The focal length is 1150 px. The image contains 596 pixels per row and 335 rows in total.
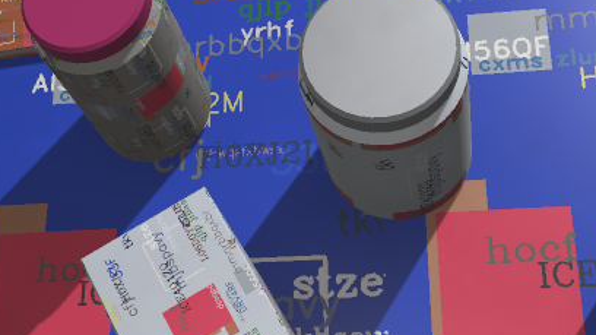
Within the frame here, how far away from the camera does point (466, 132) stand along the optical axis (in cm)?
59.2

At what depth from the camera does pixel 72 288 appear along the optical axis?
0.657 meters

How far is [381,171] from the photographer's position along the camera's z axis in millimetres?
572

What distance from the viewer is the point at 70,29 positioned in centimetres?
55.3

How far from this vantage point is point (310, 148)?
2.188ft

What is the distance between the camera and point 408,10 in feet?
1.775

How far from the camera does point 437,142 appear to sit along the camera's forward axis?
0.557 meters

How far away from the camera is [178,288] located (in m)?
0.477
